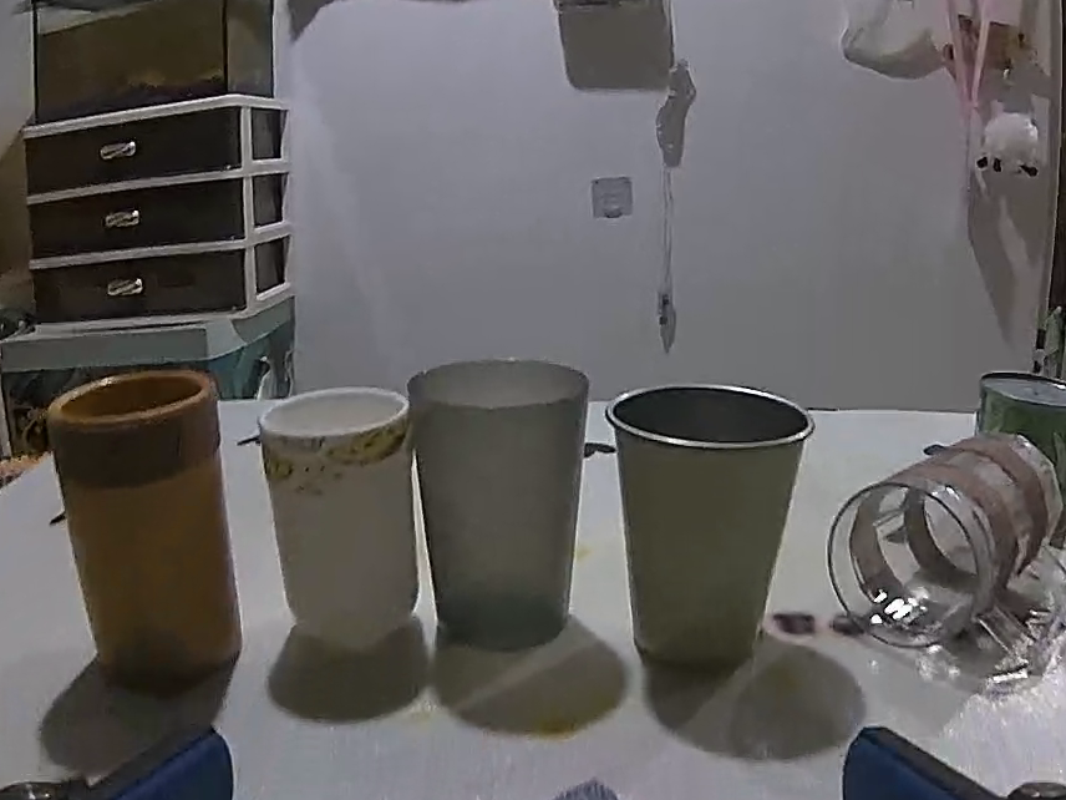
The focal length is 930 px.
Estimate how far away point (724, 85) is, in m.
1.13
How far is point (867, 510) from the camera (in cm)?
39.3
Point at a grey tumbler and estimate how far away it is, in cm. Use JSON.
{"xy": [497, 500], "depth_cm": 35.9}
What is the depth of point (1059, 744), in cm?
30.9
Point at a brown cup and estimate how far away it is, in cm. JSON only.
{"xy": [148, 525], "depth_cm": 32.9}
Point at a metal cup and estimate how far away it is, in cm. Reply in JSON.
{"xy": [709, 525], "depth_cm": 34.3}
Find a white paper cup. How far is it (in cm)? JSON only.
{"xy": [341, 532], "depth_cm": 35.8}
